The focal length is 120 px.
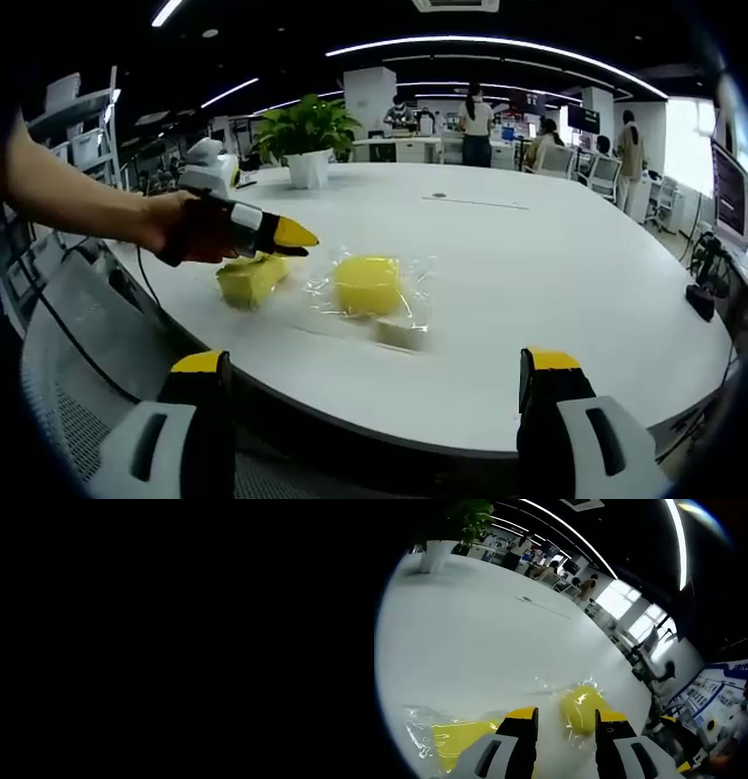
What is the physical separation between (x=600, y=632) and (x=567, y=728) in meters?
0.773

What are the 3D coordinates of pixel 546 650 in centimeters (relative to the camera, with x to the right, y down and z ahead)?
(-4.7, -0.3, 28.2)

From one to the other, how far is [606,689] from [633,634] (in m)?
4.727

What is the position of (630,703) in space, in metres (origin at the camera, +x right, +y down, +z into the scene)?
(0.218, 0.178, 0.358)

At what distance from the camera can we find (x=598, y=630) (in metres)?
0.876

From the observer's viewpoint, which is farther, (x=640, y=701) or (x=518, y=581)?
(x=518, y=581)

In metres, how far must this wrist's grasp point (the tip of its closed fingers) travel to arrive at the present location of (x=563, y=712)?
0.075

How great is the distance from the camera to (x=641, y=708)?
0.385m

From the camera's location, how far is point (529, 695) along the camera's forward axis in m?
0.169

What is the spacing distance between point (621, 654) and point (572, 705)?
0.753 metres

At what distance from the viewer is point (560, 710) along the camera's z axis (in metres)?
0.182

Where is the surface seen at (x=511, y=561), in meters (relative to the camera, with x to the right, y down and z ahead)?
(-1.116, -1.830, 1.827)

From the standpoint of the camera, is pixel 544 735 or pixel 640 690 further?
pixel 640 690

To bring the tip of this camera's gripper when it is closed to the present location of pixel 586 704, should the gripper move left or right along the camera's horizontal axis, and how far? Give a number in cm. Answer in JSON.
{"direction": "right", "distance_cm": 3.0}

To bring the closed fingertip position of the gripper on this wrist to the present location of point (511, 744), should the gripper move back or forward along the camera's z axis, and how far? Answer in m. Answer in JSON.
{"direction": "back", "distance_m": 0.075}

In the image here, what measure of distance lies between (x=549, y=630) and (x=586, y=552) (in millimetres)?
5934

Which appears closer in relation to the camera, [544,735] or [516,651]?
[544,735]

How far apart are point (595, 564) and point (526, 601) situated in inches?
244.93

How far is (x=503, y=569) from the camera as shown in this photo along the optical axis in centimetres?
63.0

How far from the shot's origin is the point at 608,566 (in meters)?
3.961

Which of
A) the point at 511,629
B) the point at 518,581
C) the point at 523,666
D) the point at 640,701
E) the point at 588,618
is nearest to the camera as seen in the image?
the point at 523,666

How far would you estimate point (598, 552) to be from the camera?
3.324m

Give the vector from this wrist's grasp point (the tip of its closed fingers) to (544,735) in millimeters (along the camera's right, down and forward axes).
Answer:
(-27, 60, 8)

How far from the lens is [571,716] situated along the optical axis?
0.504ft

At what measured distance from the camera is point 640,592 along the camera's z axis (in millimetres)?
4078

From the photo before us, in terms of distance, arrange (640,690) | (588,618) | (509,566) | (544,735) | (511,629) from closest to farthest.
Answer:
(544,735) < (511,629) < (640,690) < (588,618) < (509,566)

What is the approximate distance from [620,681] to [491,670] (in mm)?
436
